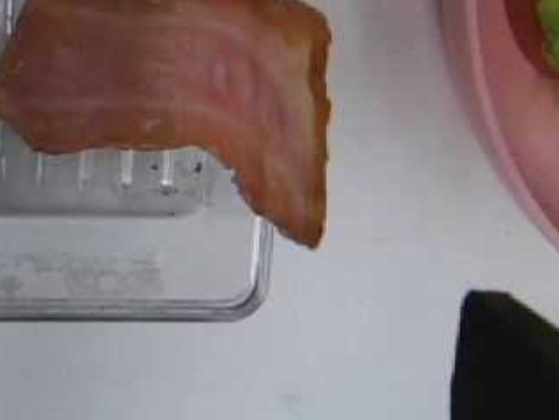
Along the viewing direction, how far away is point <334, 375>?
Answer: 26.7 centimeters
Please report the distance between the lens and point <268, 346>.
Answer: 25.9 centimeters
How far is point <268, 346> to point <157, 293>?
Answer: 6.6 centimeters
Straight-line distance, point <210, 138> to point <334, 375>?
Answer: 9.0 centimeters
How far does point <417, 78> sit from point <353, 359>?
Answer: 8.5 centimeters
Give me the depth of point <506, 83>.
Answer: 24.4 centimeters
Given 47 centimeters, is point <210, 138> nearer the camera than that? Answer yes or no.
Answer: yes
